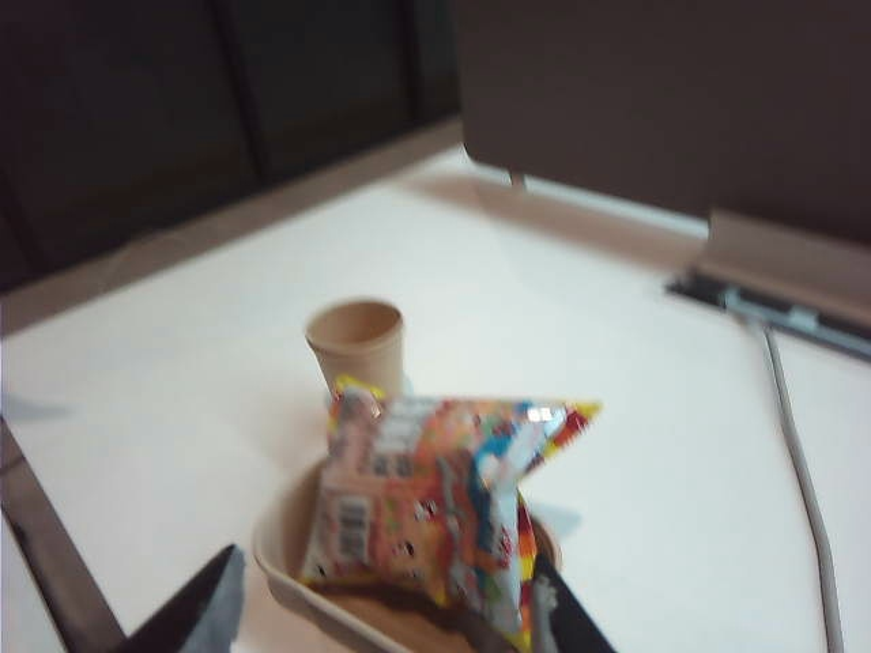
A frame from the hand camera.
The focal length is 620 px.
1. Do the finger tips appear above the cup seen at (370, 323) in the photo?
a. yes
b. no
b
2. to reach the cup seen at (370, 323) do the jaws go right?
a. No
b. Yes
a
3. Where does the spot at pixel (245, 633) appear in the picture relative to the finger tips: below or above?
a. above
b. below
b
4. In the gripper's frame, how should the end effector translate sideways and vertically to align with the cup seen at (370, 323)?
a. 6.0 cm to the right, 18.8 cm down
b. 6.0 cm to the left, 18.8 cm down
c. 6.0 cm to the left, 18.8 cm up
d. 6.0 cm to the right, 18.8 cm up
b
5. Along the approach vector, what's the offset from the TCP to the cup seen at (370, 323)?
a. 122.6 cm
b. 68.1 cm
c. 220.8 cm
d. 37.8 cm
d
